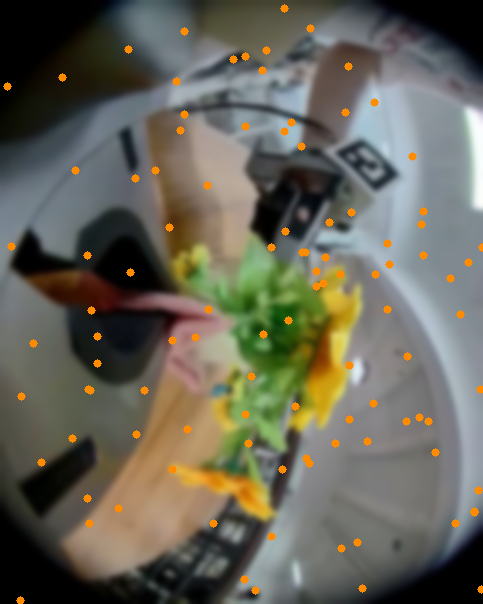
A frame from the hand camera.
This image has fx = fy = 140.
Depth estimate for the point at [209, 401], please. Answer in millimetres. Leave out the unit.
211

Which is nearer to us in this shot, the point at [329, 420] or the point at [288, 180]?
point at [288, 180]

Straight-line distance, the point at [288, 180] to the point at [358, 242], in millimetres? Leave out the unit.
2728

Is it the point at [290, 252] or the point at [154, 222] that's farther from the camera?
point at [290, 252]

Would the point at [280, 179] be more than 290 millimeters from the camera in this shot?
Nope.

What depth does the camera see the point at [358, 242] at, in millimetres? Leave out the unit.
1904

